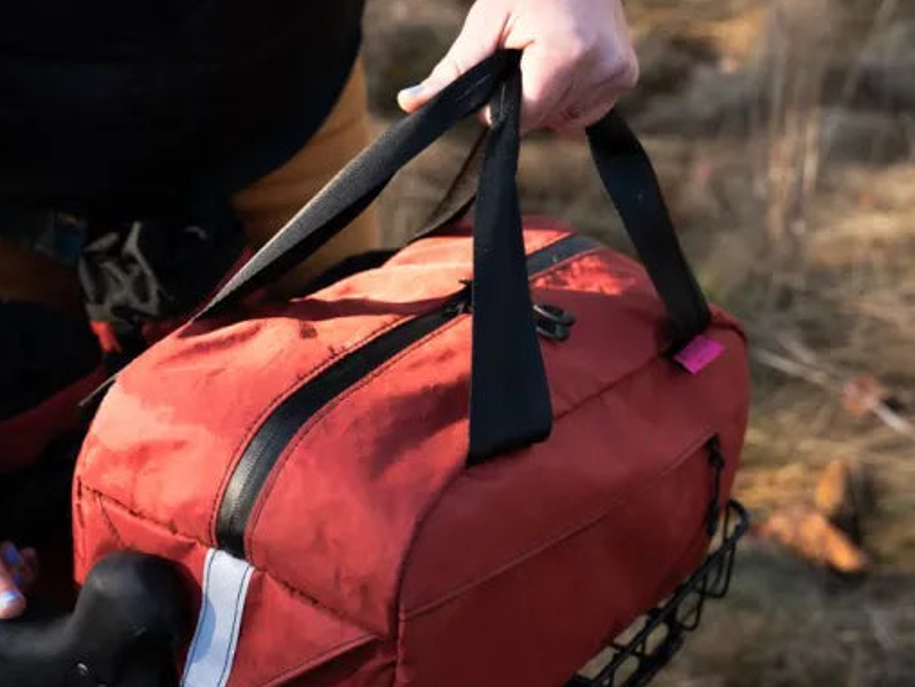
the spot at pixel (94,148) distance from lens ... 1.300 m
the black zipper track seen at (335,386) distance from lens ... 1.103 m
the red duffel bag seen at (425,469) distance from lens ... 1.071 m
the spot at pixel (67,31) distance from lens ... 1.250 m
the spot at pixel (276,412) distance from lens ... 1.090 m
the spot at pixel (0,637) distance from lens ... 1.140 m
